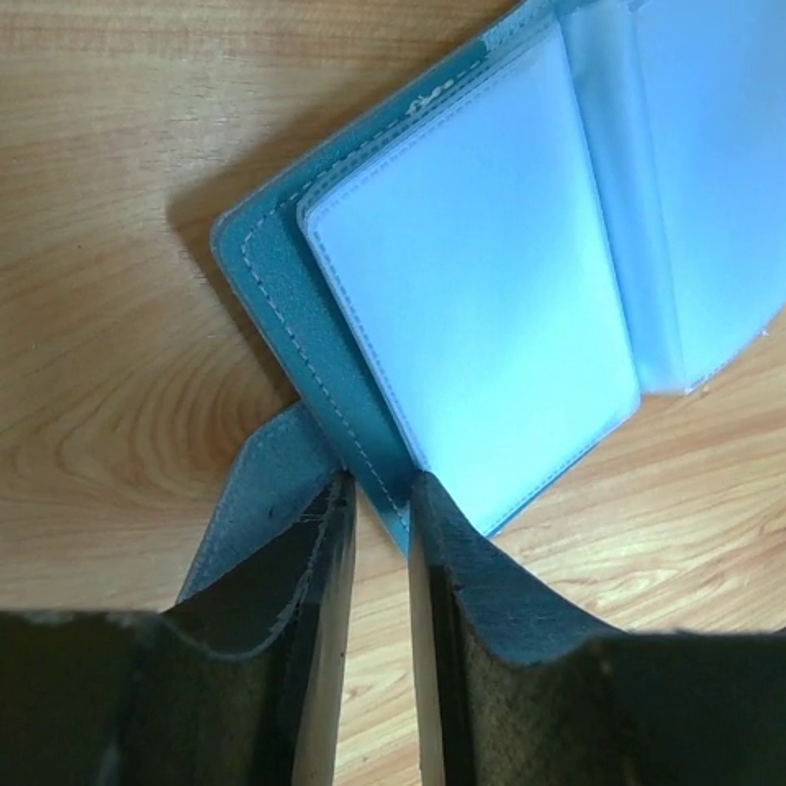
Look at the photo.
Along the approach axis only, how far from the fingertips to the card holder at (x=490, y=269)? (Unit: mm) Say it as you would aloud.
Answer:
Twenty-two millimetres.
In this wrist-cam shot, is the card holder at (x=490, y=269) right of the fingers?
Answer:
Yes.
